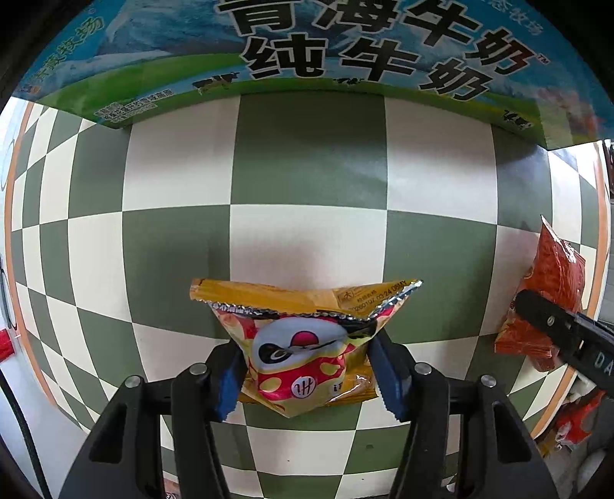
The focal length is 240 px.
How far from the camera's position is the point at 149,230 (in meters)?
0.10

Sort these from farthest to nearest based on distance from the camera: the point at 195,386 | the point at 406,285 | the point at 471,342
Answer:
the point at 471,342 → the point at 406,285 → the point at 195,386

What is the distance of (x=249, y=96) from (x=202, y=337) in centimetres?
12.7

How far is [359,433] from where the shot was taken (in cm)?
12.1

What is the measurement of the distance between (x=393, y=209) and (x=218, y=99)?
104 millimetres

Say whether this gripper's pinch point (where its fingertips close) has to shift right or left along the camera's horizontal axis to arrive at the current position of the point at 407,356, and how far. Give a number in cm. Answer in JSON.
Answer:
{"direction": "right", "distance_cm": 3.9}

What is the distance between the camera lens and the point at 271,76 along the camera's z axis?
8.5 cm

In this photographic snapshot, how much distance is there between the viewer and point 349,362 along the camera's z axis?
0.10 m

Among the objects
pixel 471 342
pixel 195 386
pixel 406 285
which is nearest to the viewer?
pixel 195 386

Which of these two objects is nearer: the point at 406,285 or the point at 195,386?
the point at 195,386

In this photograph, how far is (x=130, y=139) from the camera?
3.79 inches

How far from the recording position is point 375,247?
10.4 cm

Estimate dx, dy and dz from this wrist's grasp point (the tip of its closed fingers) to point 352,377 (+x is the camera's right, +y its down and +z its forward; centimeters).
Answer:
(2.1, 1.9, -3.2)

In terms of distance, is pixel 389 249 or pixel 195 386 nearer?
pixel 195 386

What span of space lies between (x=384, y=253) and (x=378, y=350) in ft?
0.14

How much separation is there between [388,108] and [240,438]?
0.22 metres

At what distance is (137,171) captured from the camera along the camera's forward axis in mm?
99

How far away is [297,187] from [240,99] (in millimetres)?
57

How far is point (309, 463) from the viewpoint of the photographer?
12.7 cm

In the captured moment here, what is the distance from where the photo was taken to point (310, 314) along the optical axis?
0.252 ft

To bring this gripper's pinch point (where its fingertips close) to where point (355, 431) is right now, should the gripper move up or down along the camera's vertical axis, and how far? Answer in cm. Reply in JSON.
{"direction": "down", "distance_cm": 7.5}

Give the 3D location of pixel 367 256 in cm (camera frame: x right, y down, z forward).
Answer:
(2.7, -0.2, 10.5)

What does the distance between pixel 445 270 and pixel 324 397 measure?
8.4 centimetres

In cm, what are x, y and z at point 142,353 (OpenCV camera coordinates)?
(-10.7, 6.0, 11.5)

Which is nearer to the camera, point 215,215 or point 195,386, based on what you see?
point 195,386

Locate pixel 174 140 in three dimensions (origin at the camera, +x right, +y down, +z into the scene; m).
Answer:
(-0.070, -0.063, 0.097)

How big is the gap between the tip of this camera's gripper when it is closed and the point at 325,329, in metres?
0.05
